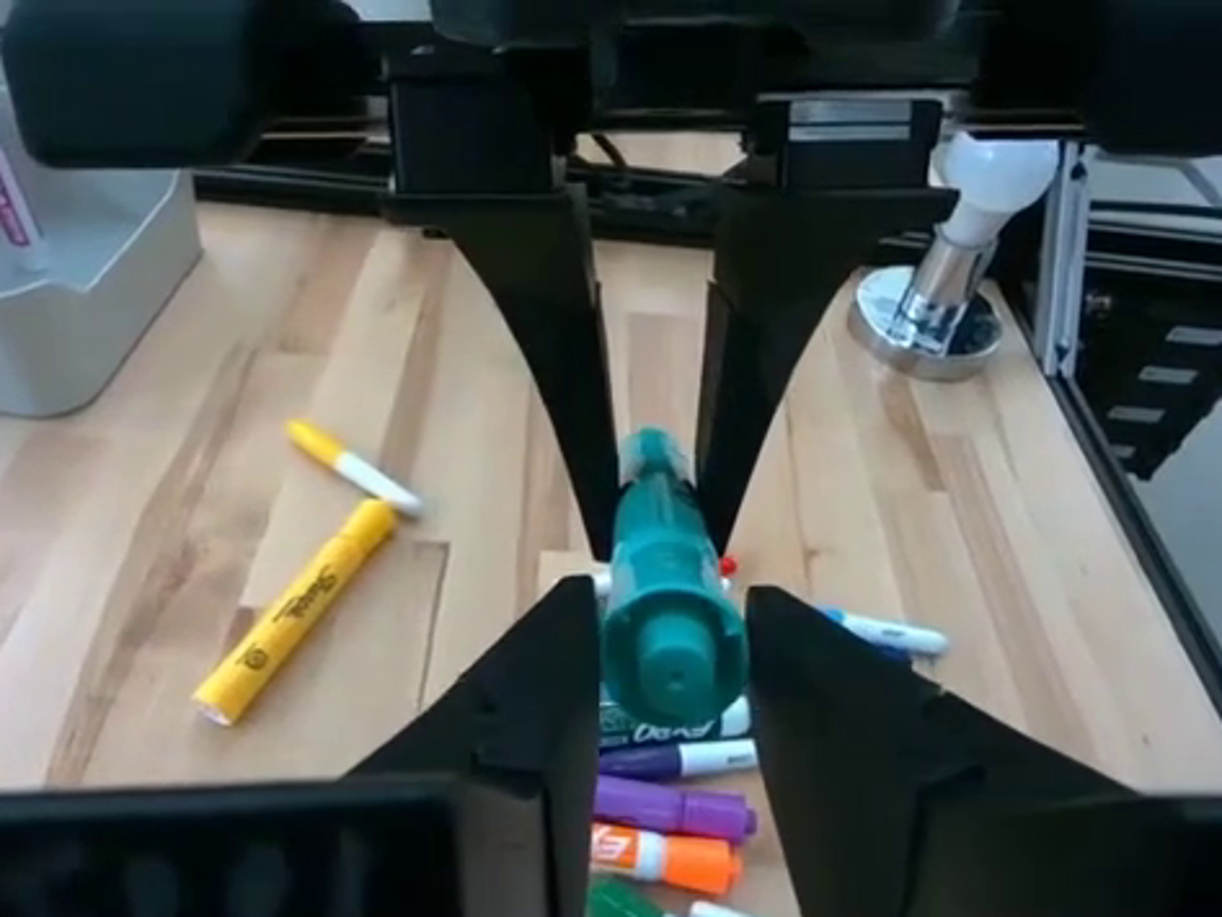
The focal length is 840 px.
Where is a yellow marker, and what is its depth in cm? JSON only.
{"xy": [228, 688], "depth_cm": 32.5}
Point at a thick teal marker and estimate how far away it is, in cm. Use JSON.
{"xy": [670, 628], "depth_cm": 9.7}
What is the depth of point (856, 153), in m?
0.132
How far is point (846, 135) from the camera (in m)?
0.132
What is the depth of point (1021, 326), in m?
0.575
